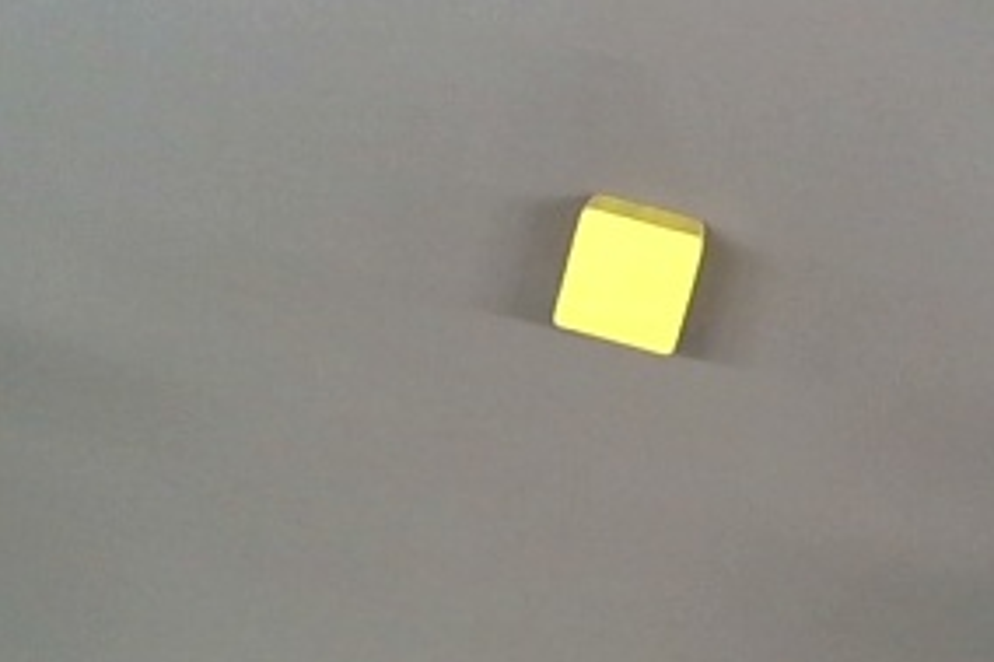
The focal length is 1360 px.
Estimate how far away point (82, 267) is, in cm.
59.5
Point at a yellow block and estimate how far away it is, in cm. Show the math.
Pixel: (628, 271)
Endpoints: (613, 340), (648, 208)
Size in pixels = sqrt((648 - 613)**2 + (340 - 208)**2) = 137 px
True size ~ 5.4 cm
Distance = focal length * true size / size in pixels = 1360 * 5.4 / 137 = 53.6 cm
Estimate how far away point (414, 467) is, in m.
0.606
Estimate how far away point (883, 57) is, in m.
0.564
